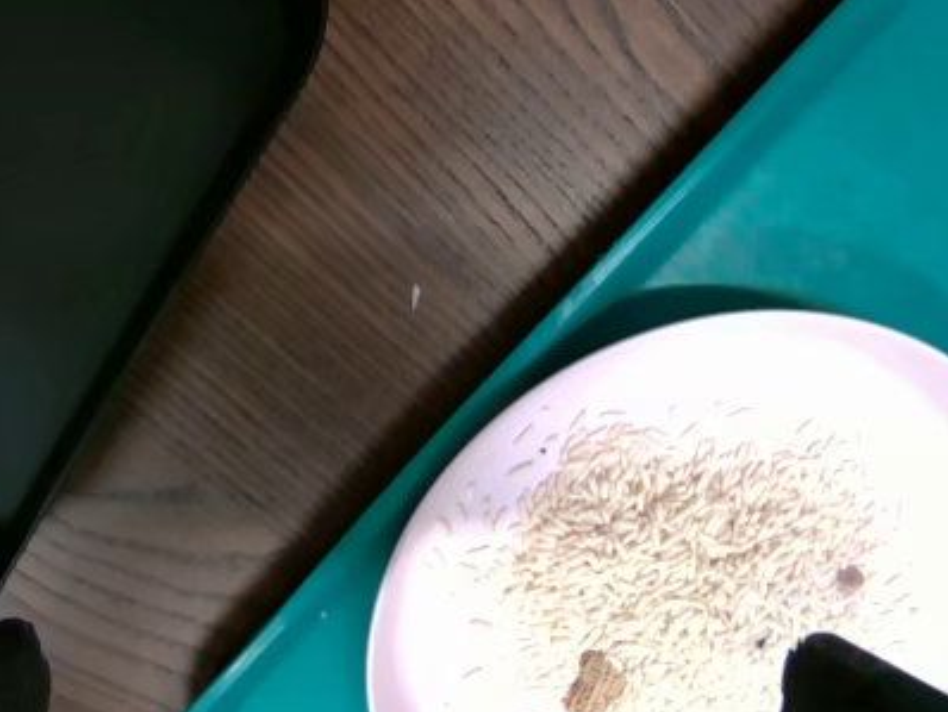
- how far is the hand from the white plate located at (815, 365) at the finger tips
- About 0.146 m
